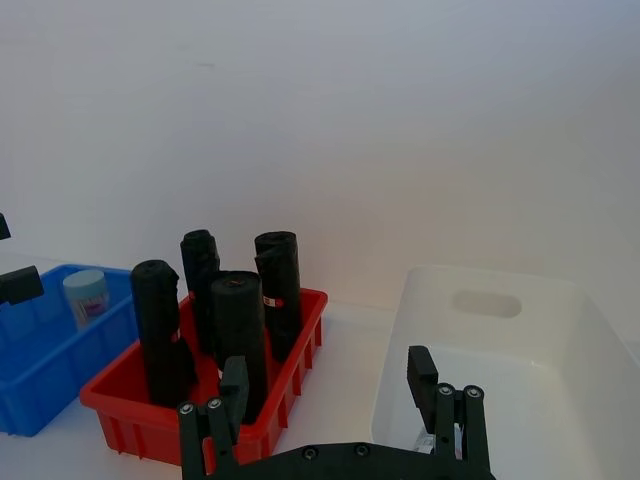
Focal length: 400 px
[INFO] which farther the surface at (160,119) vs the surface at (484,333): The surface at (160,119).
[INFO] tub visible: True.
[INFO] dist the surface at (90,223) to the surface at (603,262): 0.803 metres.
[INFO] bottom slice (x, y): Bottom slice not found.
